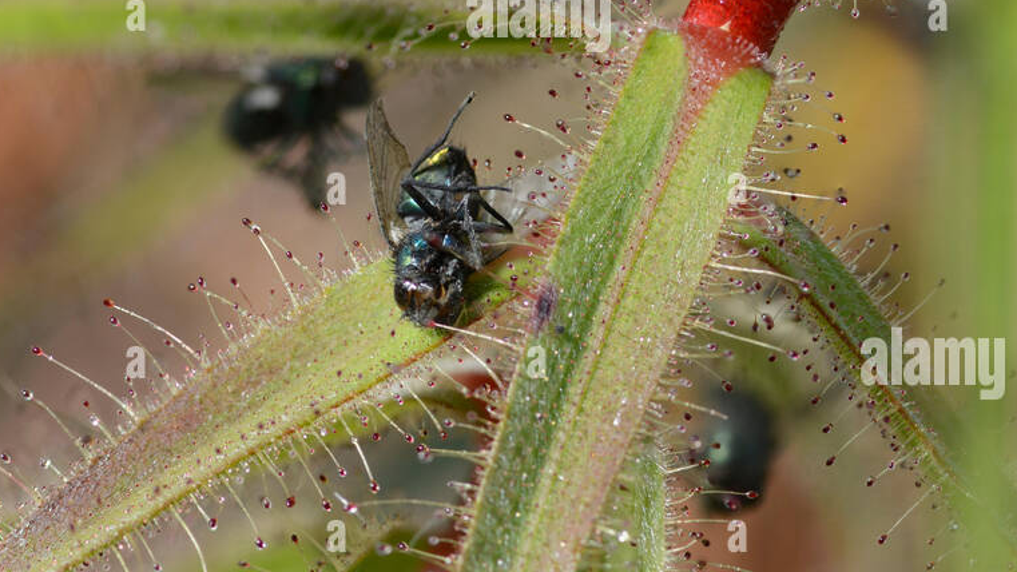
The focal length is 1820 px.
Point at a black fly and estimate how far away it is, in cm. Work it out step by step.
Location: (430, 218)
Endpoints: (378, 98), (453, 322)
Span in pixels = √((453 − 378)² + (322 − 98)²) = 236 px
Physical span ≈ 1.0 cm
Depth = focal length × physical span / span in pixels = 1820 × 1.0 / 236 = 7.7 cm
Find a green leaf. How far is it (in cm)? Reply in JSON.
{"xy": [568, 426], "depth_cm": 6.6}
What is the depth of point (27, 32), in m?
0.094
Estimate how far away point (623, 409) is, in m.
0.066
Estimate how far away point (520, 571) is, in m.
0.064
